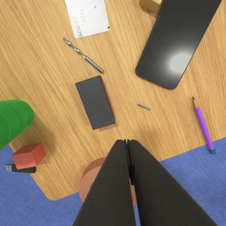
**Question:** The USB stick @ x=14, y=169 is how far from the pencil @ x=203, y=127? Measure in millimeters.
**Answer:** 354 millimetres.

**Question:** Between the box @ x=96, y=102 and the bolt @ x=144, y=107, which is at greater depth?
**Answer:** The bolt.

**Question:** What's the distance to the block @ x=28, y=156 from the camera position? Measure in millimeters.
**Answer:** 215 millimetres.

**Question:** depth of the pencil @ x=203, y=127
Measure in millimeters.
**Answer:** 231 millimetres.

